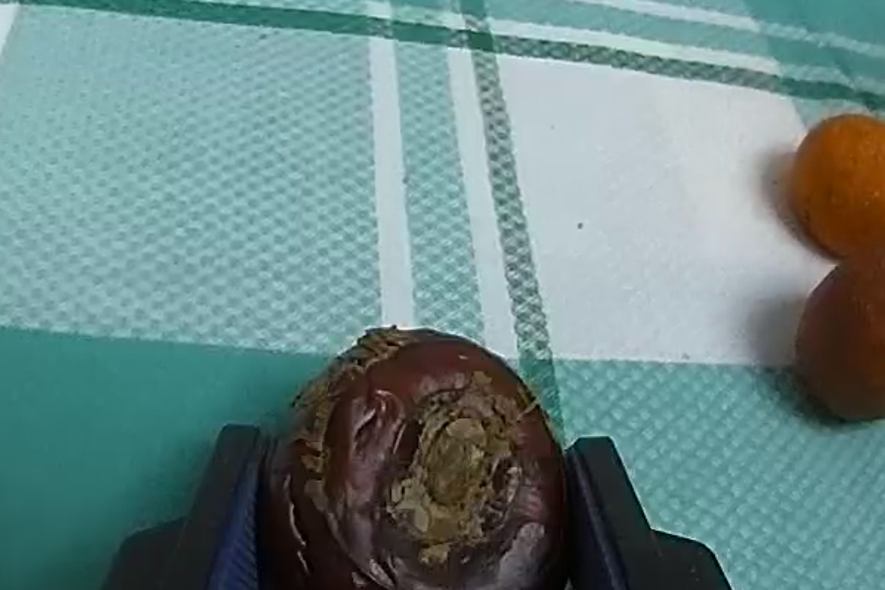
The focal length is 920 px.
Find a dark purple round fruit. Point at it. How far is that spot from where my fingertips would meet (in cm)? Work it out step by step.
Where the fingertips would meet: at (410, 465), depth ≈ 13.1 cm
Dark purple round fruit: at (409, 525), depth ≈ 10.3 cm
Forward = object depth - fingertip depth = 10.3 - 13.1 = -2.8 cm
Right of the fingertips ≈ 0.0 cm
Down from the fingertips ≈ 0.0 cm
Straight-line distance = √(forward² + right² + down²) = √((-2.8)² + 0.0² + 0.0²) = 2.8 cm
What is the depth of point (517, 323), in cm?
15.2
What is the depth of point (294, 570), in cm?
10.2
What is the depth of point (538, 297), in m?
0.156
